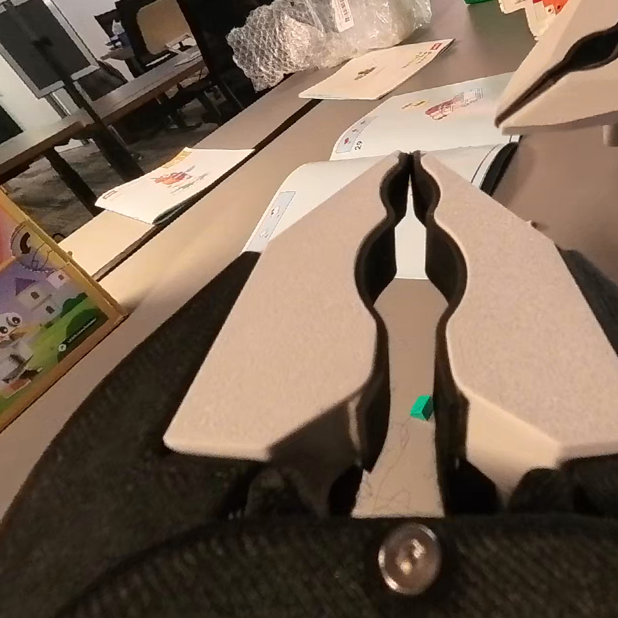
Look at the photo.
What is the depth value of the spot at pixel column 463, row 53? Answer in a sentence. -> From the lens, the spot at pixel column 463, row 53 is about 47.7 cm away.
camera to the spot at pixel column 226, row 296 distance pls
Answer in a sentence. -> The range from the camera to the spot at pixel column 226, row 296 is 9.3 cm.
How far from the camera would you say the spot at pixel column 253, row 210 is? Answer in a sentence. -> The distance between the camera and the spot at pixel column 253, row 210 comes out to 42.9 cm.
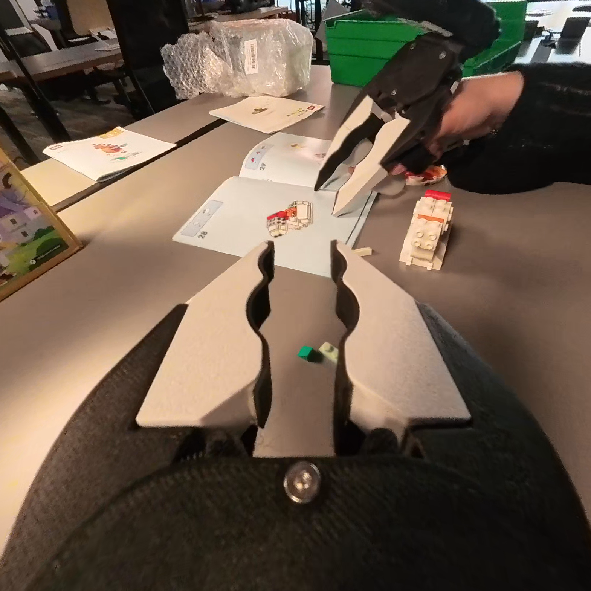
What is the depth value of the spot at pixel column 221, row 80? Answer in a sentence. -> From the lens, the spot at pixel column 221, row 80 is about 57.3 cm away.
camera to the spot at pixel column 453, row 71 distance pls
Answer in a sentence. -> The range from the camera to the spot at pixel column 453, row 71 is 21.6 cm.
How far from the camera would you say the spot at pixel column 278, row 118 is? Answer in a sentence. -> The distance between the camera and the spot at pixel column 278, row 118 comes out to 48.9 cm.
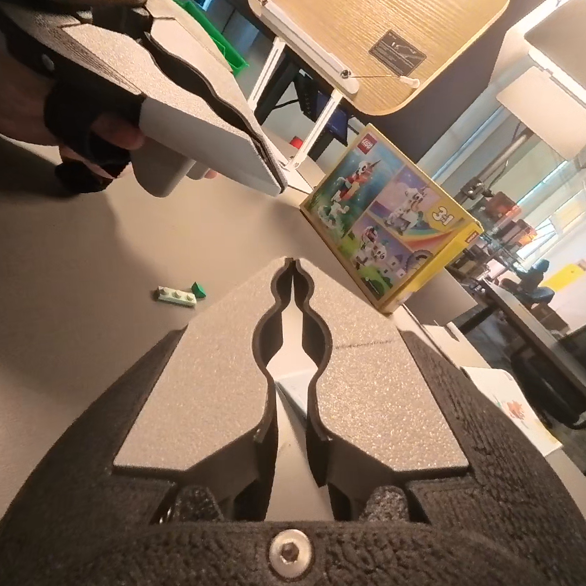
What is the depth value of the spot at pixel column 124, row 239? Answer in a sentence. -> From the lens, the spot at pixel column 124, row 239 is about 23.6 cm away.
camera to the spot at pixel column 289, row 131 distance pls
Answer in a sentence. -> The range from the camera to the spot at pixel column 289, row 131 is 268.5 cm.
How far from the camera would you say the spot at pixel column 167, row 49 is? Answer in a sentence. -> The distance between the camera and the spot at pixel column 167, row 49 comes out to 16.9 cm.
